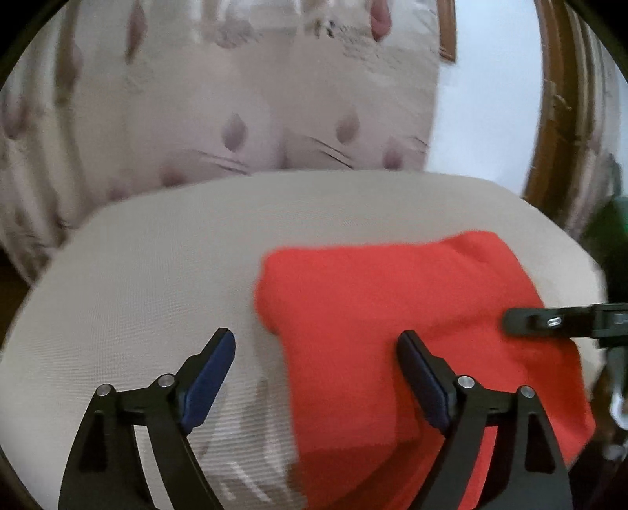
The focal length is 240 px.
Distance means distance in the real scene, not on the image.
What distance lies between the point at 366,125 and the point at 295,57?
0.213m

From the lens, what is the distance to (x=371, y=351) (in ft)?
0.373

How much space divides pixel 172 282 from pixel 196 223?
0.123 metres

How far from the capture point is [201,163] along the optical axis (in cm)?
44.4

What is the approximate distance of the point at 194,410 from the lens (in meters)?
0.060

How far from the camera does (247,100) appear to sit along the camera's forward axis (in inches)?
15.30

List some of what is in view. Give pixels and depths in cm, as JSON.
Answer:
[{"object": "leaf-patterned curtain", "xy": [236, 98], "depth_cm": 37.9}, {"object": "red knit garment", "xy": [393, 314], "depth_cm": 13.1}]

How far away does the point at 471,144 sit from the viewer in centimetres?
52.5

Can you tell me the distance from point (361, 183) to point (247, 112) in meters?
0.276

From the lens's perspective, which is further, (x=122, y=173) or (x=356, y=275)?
(x=122, y=173)

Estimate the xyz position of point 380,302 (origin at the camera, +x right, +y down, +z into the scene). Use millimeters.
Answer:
(39, 23, 138)

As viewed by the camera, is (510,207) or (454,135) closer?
(510,207)

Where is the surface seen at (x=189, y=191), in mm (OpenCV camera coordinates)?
(-250, -145, 416)

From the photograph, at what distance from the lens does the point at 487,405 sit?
0.052 metres

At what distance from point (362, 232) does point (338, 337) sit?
198 millimetres

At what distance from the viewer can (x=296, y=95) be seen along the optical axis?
38.6cm

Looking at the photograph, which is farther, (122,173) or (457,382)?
(122,173)

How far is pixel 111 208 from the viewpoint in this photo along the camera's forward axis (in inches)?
15.08
